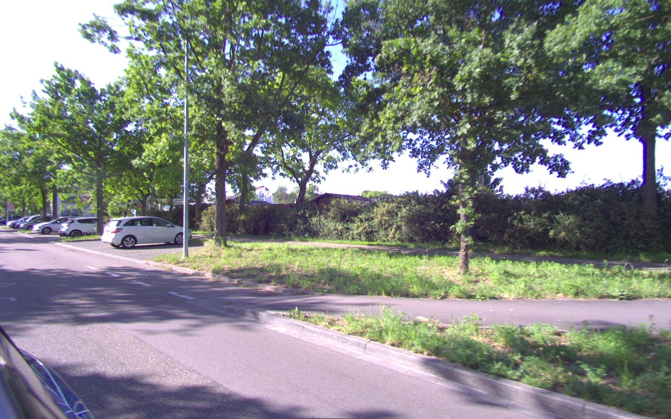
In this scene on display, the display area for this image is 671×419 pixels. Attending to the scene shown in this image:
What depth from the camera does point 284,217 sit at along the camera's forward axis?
2217 cm

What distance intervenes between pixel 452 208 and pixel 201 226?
72.1 feet

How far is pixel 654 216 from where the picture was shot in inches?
449

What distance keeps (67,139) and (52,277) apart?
16157mm

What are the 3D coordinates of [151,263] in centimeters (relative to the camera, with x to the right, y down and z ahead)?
(-600, 179, 1173)

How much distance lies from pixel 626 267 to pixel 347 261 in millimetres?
7066

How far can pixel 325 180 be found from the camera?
27578 millimetres

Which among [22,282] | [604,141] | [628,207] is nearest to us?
[22,282]

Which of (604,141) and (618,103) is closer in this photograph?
(618,103)

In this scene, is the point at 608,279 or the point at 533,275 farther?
the point at 533,275

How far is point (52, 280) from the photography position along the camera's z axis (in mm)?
8434

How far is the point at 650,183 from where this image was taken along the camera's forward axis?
1168cm

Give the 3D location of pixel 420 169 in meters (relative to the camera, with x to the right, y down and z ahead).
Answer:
(4.85, -2.03, 18.83)

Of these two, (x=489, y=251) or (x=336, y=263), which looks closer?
(x=336, y=263)

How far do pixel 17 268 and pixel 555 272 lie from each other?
14.6 m

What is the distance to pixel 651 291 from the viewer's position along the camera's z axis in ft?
19.2

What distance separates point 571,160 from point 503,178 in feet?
26.1

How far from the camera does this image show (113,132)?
23336mm

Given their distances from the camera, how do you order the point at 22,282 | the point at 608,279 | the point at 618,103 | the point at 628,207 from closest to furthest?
the point at 618,103 → the point at 608,279 → the point at 22,282 → the point at 628,207

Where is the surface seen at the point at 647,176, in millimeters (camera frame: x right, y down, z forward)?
(10717, -1058, 11781)

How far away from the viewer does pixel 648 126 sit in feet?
36.8

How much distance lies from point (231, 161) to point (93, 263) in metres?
6.24

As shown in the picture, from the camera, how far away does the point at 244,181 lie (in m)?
26.5
